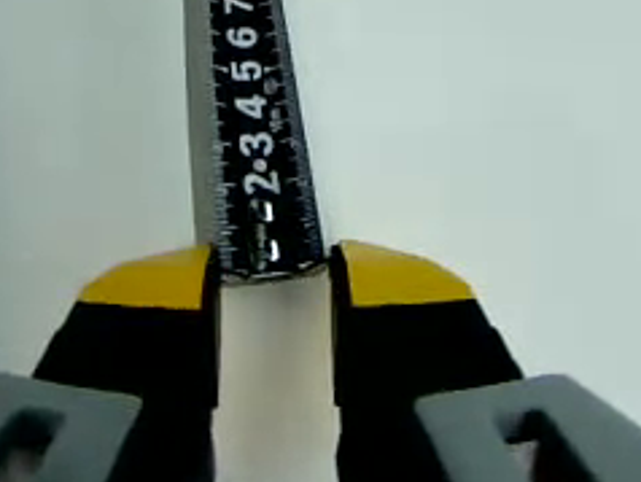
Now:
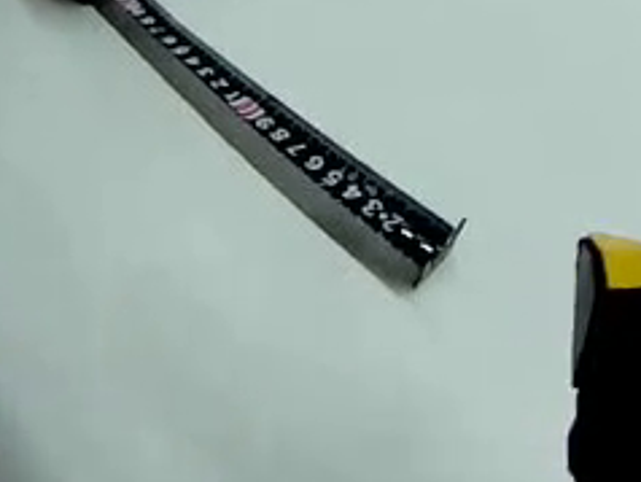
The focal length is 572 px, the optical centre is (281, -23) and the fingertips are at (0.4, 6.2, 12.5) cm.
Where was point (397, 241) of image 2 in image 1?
[246, 213]
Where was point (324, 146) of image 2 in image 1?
[271, 24]
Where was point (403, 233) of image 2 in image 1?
[263, 208]
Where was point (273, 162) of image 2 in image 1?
[198, 5]
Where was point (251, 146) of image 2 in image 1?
out of view
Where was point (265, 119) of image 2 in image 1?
out of view
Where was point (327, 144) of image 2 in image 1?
[277, 23]
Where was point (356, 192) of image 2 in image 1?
[257, 110]
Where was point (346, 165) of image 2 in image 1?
[274, 66]
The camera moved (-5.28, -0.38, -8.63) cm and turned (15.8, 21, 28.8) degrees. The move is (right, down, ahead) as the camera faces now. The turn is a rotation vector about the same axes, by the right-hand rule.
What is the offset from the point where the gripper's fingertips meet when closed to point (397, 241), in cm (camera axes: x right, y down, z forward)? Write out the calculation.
Same point in image 1: (246, 213)
Lens distortion: significant, but it mostly cancels in the depth
With the camera's turn undone = (246, 213) rotated by (-15.8, -21, -28.8) degrees = (203, 486)
Shift in y = 486 − 241 = 245 px
Pixels from centre = 486 − (-23) = 509 px
Depth = (focal length × move down − pixels from centre × move ahead) ÷ shift = (572 × (-0.38) − 509 × (-8.63)) ÷ 245 = (-217.36 − (-4392.67)) ÷ 245 = 4175.31 ÷ 245 = 17.0 cm
Right of the camera ≈ 3.8 cm
Down from the camera ≈ 8.6 cm
Offset = (right, down, depth) − fingertips = (3.8, 8.6, 17.0) − (0.4, 6.2, 12.5) = (3.4, 2.4, 4.5) cm
Between the fingers? no
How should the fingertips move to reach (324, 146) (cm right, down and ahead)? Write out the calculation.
Same point in image 1: (271, 24)
Lens distortion: small
With the camera's turn undone = (271, 24) rotated by (-15.8, -21, -28.8) degrees = (122, 251)
Shift in x = 122 − 324 = -202 px
Pixels from centre = 122 − 281 = -159 px
Depth = (focal length × move right − pixels from centre × move ahead) ÷ shift = (572 × (-5.28) − (-159) × (-8.63)) ÷ (-202) = (-3020.16 − 1372.17) ÷ (-202) = -4392.33 ÷ (-202) = 21.7 cm
Right of the camera ≈ 1.7 cm
Down from the camera ≈ 6.6 cm
Offset = (right, down, depth) − fingertips = (1.7, 6.6, 21.7) − (0.4, 6.2, 12.5) = (1.3, 0.4, 9.2) cm
Between the fingers? no
